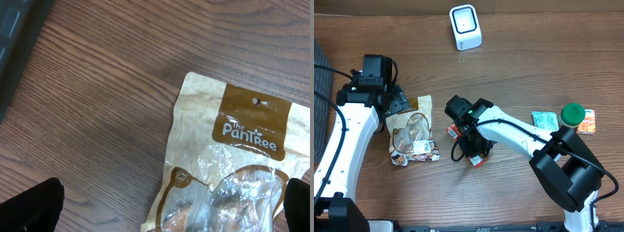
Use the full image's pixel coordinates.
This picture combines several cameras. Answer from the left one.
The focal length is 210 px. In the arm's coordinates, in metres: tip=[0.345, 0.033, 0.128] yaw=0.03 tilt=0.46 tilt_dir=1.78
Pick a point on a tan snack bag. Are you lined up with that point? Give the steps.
Tan snack bag: pixel (247, 168)
Where the gripper would land: (179, 149)
Error right in the picture ≈ 0.064 m
Error up in the picture ≈ -0.015 m
Picture right, in the arm's axes = (cos(yaw), sin(yaw)) = (cos(0.03), sin(0.03)) = (1.000, 0.030)
Picture up, in the arm's axes = (-sin(yaw), cos(yaw)) = (-0.030, 1.000)
Move = error right · picture right + error up · picture up = 0.064 · (1.000, 0.030) + (-0.015) · (-0.030, 1.000) = (0.064, -0.013) m
Goal = tip + move = (0.345, 0.033) + (0.064, -0.013) = (0.409, 0.020) m
Length of the move = √(0.064² + (-0.013)²) = 0.065 m
Lined up (within 0.02 m)? 0.065 ≥ 0.02, so no
